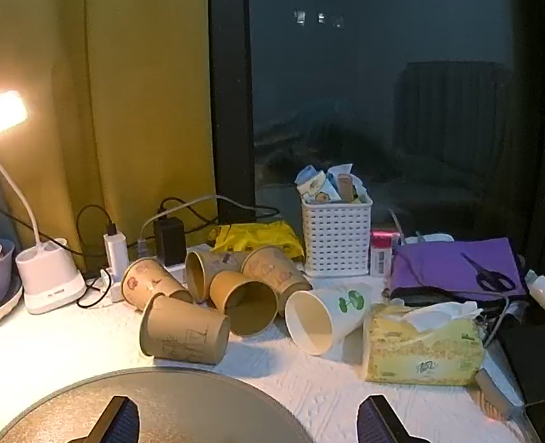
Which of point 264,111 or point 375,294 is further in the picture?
point 264,111

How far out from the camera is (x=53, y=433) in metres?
0.281

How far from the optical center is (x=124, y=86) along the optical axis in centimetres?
50.9

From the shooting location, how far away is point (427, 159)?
83.6 cm

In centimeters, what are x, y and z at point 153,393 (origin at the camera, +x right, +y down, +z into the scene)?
(-11.9, 16.9, 34.5)

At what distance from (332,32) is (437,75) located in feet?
0.920

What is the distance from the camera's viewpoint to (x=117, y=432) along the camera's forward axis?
8.2 cm

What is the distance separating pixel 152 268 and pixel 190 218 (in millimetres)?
157

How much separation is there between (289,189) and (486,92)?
598 millimetres

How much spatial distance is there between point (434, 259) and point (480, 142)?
522 millimetres

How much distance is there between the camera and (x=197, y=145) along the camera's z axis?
0.579 metres

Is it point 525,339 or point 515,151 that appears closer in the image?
point 525,339

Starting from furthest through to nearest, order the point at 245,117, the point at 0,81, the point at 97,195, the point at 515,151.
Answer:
the point at 515,151 > the point at 245,117 > the point at 97,195 > the point at 0,81

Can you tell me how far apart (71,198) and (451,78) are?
819 millimetres

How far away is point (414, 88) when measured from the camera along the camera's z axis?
30.11 inches

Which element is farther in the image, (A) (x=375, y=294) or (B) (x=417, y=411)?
(A) (x=375, y=294)

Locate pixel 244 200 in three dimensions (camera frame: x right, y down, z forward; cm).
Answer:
(-4.8, -3.7, 67.7)

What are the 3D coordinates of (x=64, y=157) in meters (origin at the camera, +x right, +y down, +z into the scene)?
(-0.306, -0.109, 0.519)

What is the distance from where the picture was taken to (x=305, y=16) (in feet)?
2.084

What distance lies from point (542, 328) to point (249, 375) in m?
0.355

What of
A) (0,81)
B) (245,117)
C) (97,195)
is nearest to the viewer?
(0,81)

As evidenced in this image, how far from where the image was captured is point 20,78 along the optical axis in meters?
0.436

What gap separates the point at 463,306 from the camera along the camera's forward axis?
0.360 m
